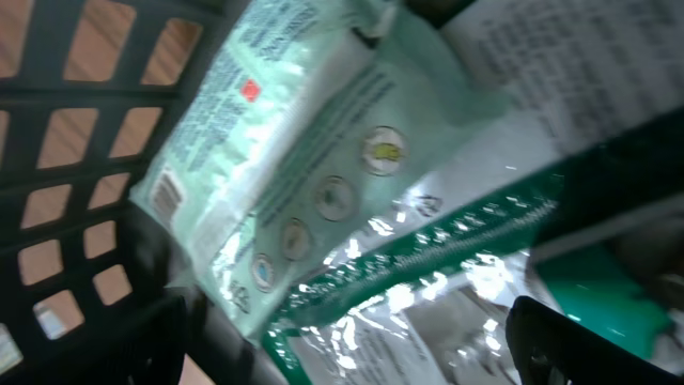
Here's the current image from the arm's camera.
lateral offset of the pale green packet at pixel column 295, row 52 from the gripper fingers?
Answer: 0.013 meters left
Given the gripper's current pointing direction, how far ahead of the fingertips is the pale green packet at pixel column 295, row 52?
Answer: 0.032 meters
